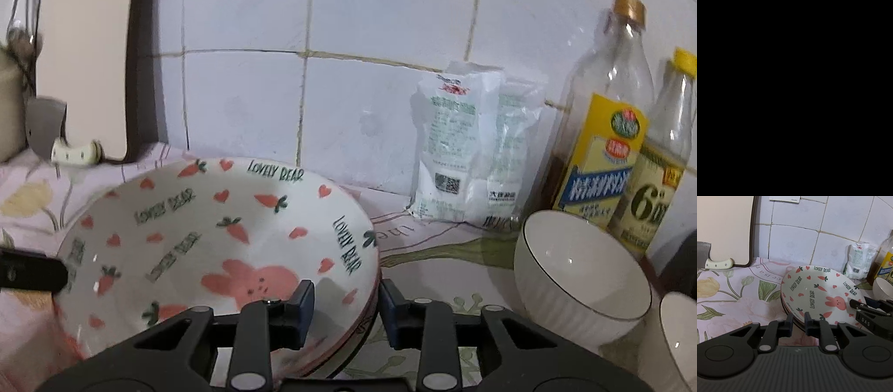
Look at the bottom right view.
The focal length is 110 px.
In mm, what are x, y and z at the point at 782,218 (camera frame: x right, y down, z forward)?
(-38, -223, 276)

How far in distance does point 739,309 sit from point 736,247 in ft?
0.616

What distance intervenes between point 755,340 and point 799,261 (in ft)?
1.127

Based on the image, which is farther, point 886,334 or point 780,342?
point 780,342

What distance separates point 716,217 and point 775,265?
0.258m

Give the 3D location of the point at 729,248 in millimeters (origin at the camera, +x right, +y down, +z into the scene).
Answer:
(-202, -135, 281)

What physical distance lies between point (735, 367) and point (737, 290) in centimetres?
24.7

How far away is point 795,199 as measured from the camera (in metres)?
0.228

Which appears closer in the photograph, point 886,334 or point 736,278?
point 886,334

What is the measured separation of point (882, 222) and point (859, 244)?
146 millimetres

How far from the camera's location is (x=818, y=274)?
0.295m

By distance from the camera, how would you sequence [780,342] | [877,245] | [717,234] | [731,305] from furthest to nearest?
[877,245]
[717,234]
[731,305]
[780,342]

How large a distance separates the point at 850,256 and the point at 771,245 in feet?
0.879

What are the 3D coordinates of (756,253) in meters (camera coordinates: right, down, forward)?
(-0.136, -0.141, 0.357)

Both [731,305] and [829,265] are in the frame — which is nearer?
[731,305]

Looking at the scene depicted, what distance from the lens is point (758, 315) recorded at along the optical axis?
8.68 inches

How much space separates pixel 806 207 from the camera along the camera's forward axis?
0.252m

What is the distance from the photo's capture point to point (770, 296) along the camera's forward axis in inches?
10.28

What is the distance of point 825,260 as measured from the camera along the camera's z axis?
1.248 feet

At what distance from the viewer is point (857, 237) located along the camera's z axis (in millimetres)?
309

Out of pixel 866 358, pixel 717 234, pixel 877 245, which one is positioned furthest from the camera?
pixel 877 245

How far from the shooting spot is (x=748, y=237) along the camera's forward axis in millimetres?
267

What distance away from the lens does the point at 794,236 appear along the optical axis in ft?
1.051
